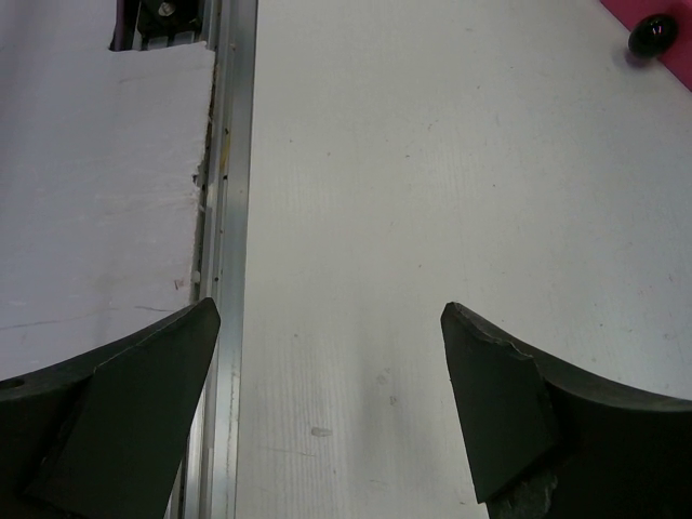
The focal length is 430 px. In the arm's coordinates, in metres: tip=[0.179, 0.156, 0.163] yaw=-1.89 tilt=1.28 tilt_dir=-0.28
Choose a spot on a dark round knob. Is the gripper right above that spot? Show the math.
Dark round knob: pixel (654, 32)
Spot straight below the gripper: (364, 374)
Offset right in the picture ≈ 0.223 m
Offset up in the picture ≈ 0.240 m
Picture right, in the arm's axes = (cos(yaw), sin(yaw)) = (cos(-1.89), sin(-1.89)) = (-0.314, -0.949)
Picture up, in the arm's axes = (-sin(yaw), cos(yaw)) = (0.949, -0.314)
Move = offset right × picture right + offset up × picture up = 0.223 × (-0.314, -0.949) + 0.240 × (0.949, -0.314) = (0.158, -0.287) m
Goal = tip + move = (0.179, 0.156) + (0.158, -0.287) = (0.337, -0.131) m
Distance to move = √(0.158² + (-0.287)²) = 0.328 m
Lined up (within 0.02 m)? 0.328 ≥ 0.02, so no
